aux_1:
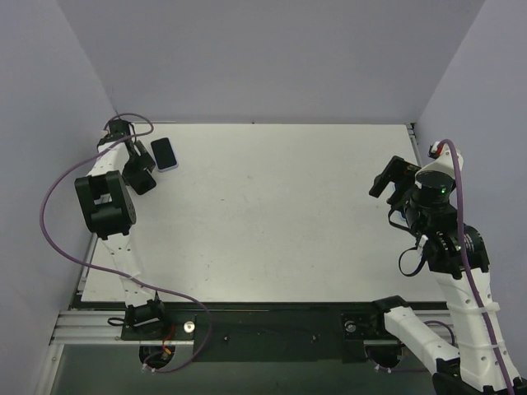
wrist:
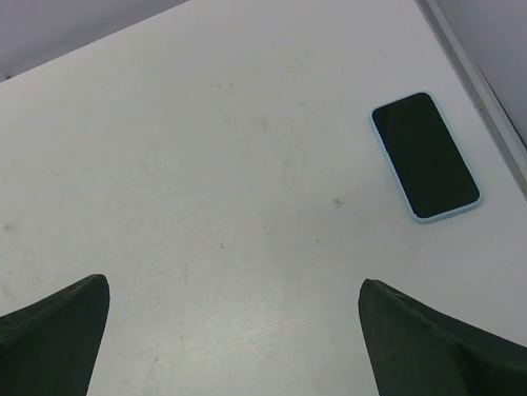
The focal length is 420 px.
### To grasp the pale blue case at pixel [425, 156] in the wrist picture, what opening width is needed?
roughly 71mm

